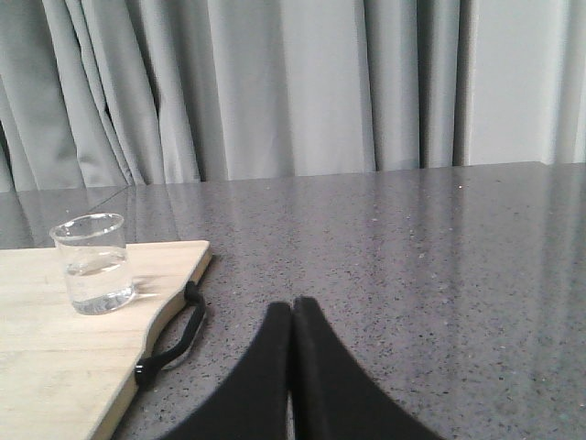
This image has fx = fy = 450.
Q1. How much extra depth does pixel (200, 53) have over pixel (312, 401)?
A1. 64.7 centimeters

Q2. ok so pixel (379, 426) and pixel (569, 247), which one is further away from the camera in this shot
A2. Pixel (569, 247)

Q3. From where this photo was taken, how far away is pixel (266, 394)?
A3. 7.4 centimeters

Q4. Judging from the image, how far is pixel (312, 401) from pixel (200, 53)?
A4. 72.2 centimeters

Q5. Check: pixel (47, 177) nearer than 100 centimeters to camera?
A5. Yes

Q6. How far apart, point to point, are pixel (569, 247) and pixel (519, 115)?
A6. 35.8 centimeters

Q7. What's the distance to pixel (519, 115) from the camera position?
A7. 70.6 centimeters

